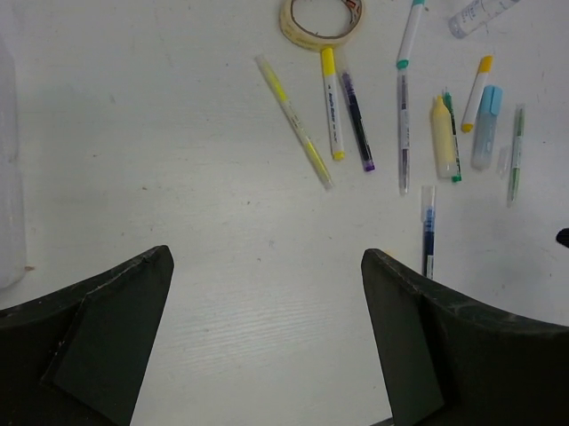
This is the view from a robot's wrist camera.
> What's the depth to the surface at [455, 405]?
The camera is 74 mm from the surface at [455, 405].
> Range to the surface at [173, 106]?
I'd say 319 mm.
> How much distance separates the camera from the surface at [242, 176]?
The surface at [242, 176] sits about 337 mm away.
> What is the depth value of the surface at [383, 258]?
Estimated at 126 mm.
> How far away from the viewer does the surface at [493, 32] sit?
Looks like 497 mm.
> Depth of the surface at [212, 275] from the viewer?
I'd estimate 318 mm.
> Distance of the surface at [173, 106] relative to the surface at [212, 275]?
Just about 158 mm.
